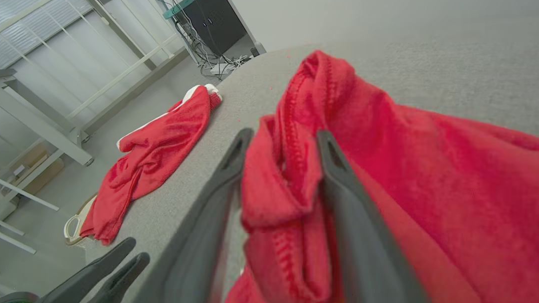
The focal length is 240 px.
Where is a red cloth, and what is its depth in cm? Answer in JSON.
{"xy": [158, 146], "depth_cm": 34.1}
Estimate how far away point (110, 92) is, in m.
2.57
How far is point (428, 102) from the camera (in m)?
0.20
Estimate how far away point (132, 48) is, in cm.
261.7
